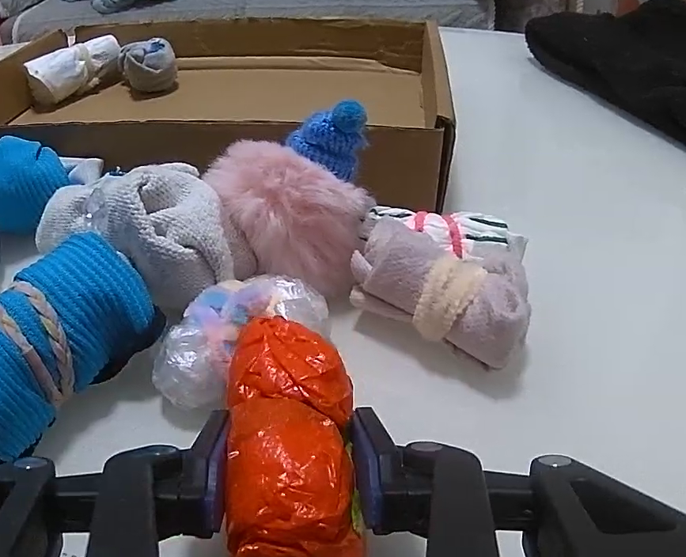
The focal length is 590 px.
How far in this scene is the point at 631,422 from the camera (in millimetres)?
175

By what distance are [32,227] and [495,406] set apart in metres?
0.20

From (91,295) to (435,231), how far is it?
0.387 ft

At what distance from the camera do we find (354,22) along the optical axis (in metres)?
0.43

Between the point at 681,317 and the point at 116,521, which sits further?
the point at 681,317

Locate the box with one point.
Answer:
(217,130)

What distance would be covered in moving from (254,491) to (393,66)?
0.40 metres

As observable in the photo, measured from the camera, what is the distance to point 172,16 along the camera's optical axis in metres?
1.19

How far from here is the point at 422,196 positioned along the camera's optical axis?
0.880 ft

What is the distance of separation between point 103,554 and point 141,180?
148mm

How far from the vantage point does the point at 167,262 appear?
0.600ft

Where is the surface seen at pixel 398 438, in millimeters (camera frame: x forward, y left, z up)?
(172, -17, -48)

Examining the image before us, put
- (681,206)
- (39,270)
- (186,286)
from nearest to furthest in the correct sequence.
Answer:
1. (39,270)
2. (186,286)
3. (681,206)

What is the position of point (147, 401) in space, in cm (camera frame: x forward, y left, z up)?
(18.0, 6.2, -4.0)

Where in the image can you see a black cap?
[653, 82]

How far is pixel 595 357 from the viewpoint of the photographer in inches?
7.87

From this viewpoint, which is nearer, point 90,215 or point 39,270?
point 39,270

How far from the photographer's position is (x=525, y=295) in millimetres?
188

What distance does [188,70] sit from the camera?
0.45m

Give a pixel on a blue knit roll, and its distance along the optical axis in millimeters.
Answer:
(36, 351), 150 millimeters
